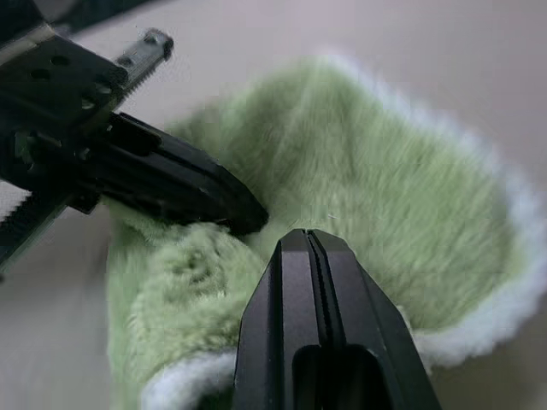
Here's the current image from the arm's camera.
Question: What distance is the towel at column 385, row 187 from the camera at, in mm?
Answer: 110 millimeters.

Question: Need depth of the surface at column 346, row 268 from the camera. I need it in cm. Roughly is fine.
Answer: 7 centimeters.

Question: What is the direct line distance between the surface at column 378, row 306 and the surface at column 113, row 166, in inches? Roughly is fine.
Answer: 4 inches.

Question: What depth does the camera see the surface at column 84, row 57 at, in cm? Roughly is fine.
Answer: 12 centimeters.

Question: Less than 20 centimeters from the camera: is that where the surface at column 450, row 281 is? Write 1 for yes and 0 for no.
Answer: 1

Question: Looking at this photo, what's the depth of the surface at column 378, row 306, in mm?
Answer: 65 millimeters.

